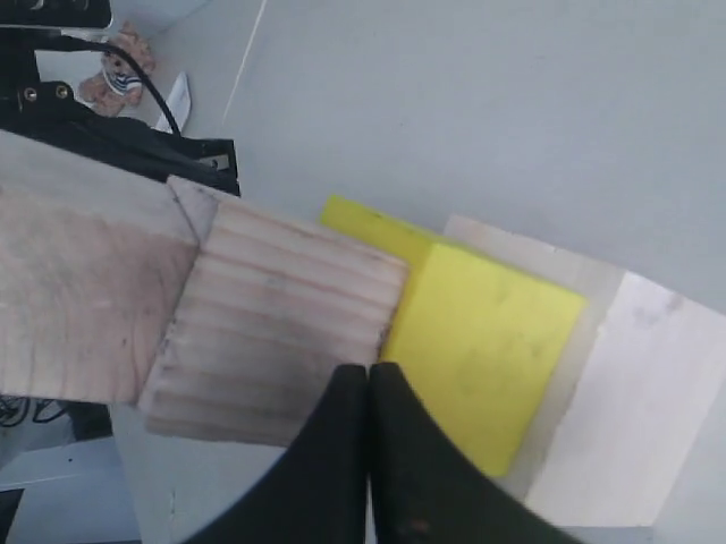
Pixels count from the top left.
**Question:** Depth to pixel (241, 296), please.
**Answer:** The depth is 11.9 cm.

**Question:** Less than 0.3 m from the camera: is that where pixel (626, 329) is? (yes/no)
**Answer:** Yes.

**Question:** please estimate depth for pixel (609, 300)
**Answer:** Somewhere near 16.1 cm.

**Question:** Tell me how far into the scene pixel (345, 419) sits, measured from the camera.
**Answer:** 9.2 cm.

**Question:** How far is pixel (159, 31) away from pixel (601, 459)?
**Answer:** Roughly 146.0 cm in a straight line.

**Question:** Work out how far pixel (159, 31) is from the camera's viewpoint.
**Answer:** Close to 138.2 cm.

